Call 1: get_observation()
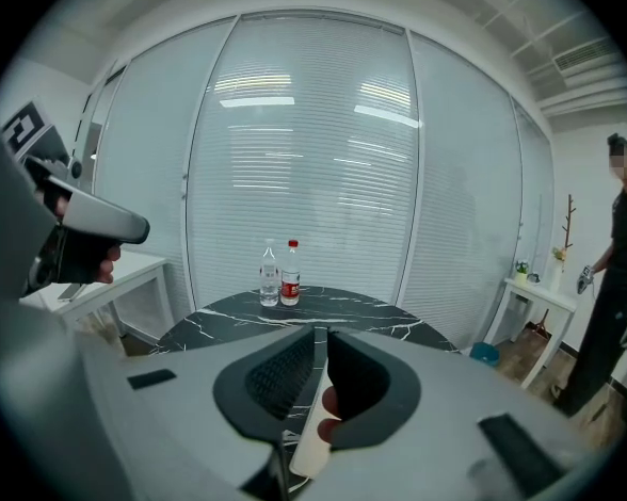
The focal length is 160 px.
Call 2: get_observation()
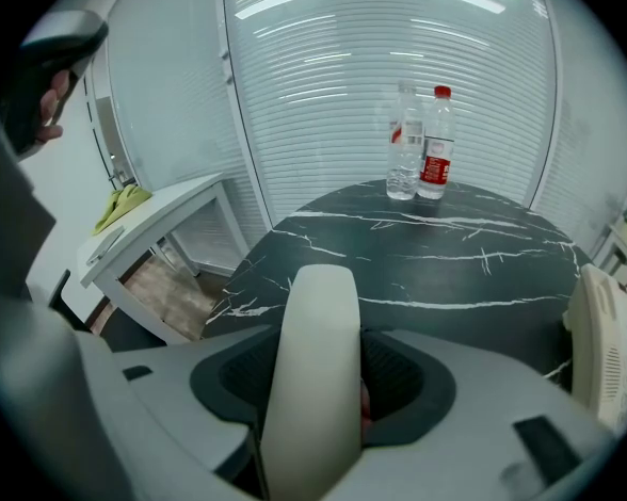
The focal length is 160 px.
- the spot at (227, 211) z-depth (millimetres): 651
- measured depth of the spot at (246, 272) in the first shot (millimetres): 738
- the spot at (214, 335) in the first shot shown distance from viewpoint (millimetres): 353
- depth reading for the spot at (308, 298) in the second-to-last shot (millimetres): 601
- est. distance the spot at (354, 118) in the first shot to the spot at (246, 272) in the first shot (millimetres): 871
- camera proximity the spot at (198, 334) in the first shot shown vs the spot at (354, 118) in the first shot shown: spot at (198, 334) in the first shot shown
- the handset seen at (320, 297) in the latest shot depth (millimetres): 105
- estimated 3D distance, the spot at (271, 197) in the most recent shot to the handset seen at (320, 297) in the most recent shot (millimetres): 620
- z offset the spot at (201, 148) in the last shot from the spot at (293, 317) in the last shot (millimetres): 448
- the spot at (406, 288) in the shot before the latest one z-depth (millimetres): 726
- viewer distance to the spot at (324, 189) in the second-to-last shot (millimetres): 658
